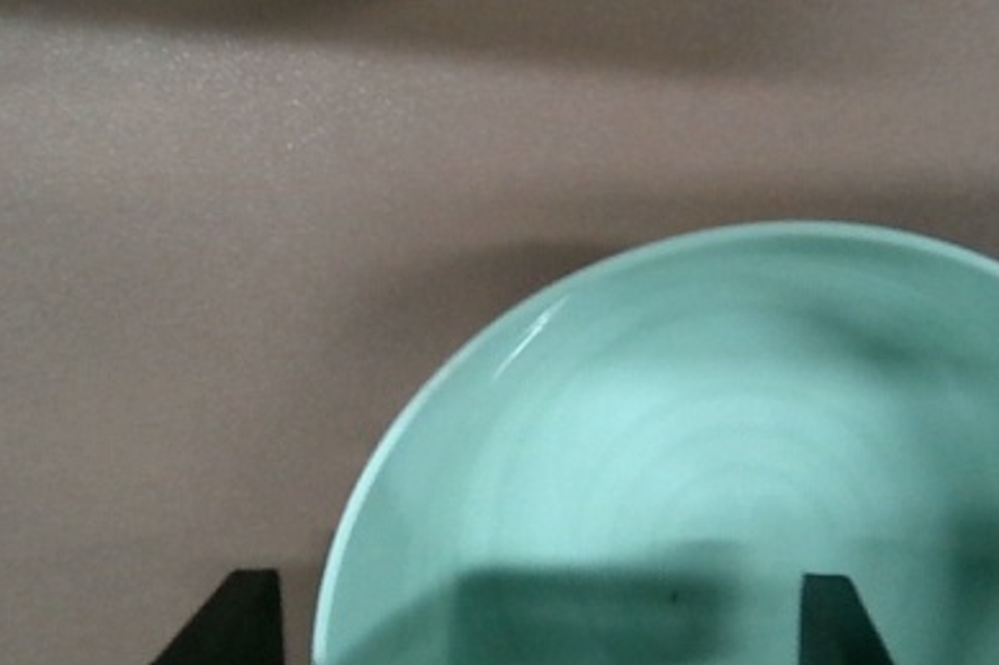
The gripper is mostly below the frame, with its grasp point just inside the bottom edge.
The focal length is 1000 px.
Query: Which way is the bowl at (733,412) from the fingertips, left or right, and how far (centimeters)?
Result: right: 3.2 cm
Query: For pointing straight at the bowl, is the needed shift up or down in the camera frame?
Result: up
